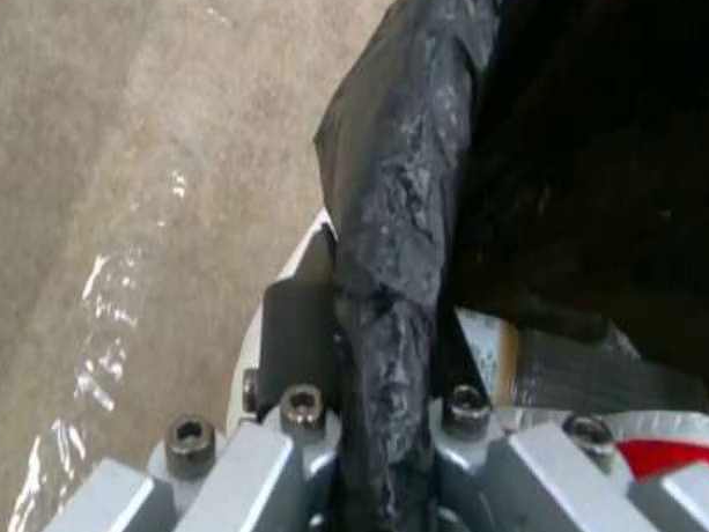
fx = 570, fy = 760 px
Say how far the point at x=127, y=394 is from the point at x=264, y=142. Give it in m.
0.229 m.
How far off is the point at x=330, y=53 from whoever took this picture? Give it in m.
0.633 m.
what is distance of the point at x=335, y=15 to the camera
Give it in m.
0.660 m.
From where the camera is, is the point at x=264, y=142 the more distant one compared to the point at x=139, y=333? Reply YES or NO.
YES.
What's the camera's distance to the point at x=126, y=16? Give it in m.
0.560 m.
Distance of the point at x=238, y=292 from the lens? Give it in m.
0.494 m.
Between the point at x=139, y=333 and the point at x=335, y=15, how far is it? Give it in m.
0.368 m.
